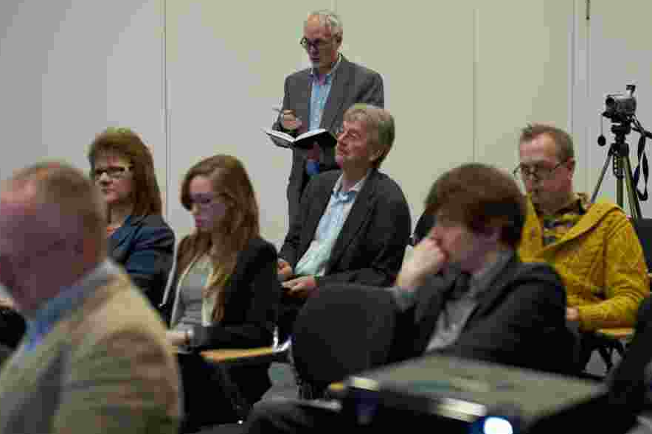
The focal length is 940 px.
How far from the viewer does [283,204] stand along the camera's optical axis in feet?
21.8

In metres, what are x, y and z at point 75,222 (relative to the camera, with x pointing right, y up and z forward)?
(-0.42, -0.01, 1.58)

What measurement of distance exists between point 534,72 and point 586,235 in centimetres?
307

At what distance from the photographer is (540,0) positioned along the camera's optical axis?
602cm

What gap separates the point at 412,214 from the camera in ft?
20.9

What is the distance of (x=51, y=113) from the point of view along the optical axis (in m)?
7.07

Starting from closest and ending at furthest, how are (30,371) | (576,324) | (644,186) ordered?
(30,371), (576,324), (644,186)

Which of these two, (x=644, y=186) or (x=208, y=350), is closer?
(x=208, y=350)

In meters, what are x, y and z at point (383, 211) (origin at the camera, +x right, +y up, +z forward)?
(0.23, 0.02, 3.84)

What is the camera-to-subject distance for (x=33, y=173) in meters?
1.62

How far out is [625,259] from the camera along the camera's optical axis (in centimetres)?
318

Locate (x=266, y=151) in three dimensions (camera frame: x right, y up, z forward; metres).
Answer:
(-0.42, 0.46, 6.65)

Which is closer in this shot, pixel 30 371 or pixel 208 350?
pixel 30 371

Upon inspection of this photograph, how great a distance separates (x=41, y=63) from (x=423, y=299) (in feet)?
17.5

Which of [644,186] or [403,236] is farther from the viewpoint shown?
[644,186]

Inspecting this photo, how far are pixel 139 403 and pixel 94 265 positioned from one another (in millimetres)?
261

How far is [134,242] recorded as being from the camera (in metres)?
3.42

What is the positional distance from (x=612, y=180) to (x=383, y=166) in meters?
1.52

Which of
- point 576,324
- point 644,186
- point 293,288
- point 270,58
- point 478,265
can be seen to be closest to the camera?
point 478,265

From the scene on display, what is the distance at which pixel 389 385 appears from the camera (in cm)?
149

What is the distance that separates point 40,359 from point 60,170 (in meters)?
0.32

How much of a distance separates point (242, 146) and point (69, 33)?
159cm

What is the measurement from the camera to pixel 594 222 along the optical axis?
3192 millimetres
